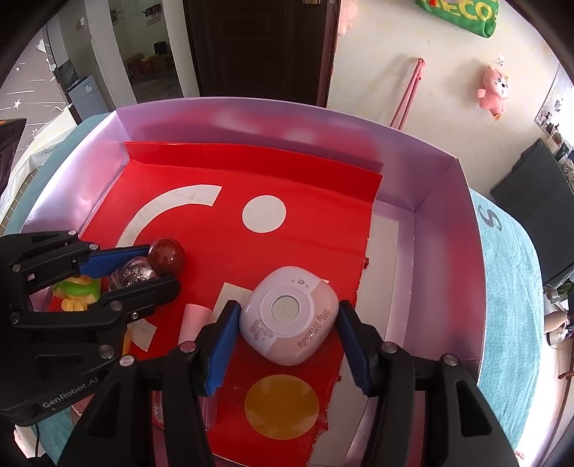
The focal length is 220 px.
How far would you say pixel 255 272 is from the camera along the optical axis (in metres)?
0.140

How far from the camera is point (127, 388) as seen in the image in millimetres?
46

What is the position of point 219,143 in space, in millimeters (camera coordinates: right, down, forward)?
(-53, -83, 153)

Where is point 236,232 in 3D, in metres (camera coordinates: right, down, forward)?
(-0.036, -0.012, 0.152)

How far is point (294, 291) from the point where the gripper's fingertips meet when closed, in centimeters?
2.6

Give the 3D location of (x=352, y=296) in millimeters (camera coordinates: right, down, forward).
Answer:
(40, 29, 130)

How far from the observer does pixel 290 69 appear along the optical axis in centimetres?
60.5

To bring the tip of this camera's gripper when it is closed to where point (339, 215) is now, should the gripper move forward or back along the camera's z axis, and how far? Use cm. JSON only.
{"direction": "forward", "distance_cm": 2.4}

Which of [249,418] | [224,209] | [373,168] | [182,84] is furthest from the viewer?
[182,84]

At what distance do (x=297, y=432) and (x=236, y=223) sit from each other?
0.140m

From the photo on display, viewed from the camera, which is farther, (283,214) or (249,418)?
(283,214)

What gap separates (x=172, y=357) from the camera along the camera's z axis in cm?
6.6

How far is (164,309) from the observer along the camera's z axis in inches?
5.02

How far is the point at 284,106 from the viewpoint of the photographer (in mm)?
121

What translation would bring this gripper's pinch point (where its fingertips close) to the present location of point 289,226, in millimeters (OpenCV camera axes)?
(0, -52, 23)

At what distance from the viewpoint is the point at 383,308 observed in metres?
0.131

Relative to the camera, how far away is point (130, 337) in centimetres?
11.5

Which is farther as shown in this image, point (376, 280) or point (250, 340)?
point (376, 280)

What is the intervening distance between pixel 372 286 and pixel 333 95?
1.101 m

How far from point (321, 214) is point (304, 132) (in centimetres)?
5.9

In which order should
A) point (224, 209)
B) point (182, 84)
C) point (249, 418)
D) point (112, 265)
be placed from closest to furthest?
1. point (249, 418)
2. point (112, 265)
3. point (224, 209)
4. point (182, 84)

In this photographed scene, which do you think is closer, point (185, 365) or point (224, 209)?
point (185, 365)

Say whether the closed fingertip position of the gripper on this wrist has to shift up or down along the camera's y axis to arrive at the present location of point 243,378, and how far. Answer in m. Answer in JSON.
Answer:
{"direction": "down", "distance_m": 0.038}

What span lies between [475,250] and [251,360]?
0.440 ft

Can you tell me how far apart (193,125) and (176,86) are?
2952 millimetres

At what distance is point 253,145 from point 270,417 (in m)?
0.177

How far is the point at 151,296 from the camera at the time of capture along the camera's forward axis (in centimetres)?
10.6
